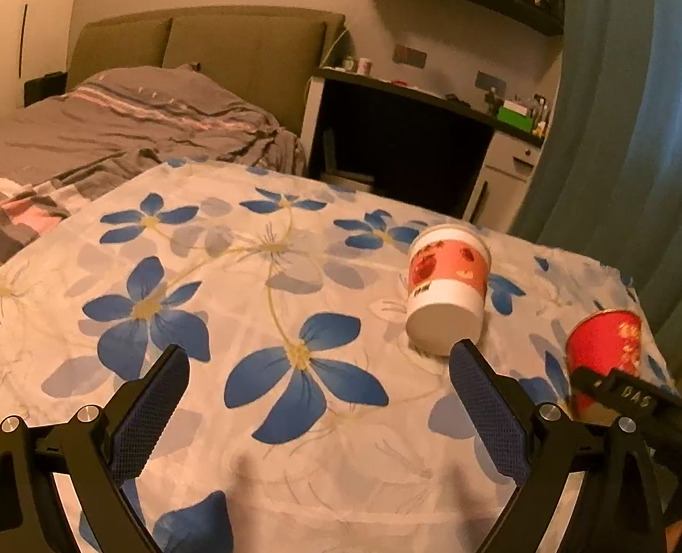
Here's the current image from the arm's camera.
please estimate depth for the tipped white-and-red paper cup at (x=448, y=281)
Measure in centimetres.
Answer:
about 20.6 centimetres
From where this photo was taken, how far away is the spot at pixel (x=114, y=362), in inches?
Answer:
about 6.0 inches
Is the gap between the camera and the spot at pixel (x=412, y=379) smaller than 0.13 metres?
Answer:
no
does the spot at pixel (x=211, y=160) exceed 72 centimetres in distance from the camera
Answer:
no
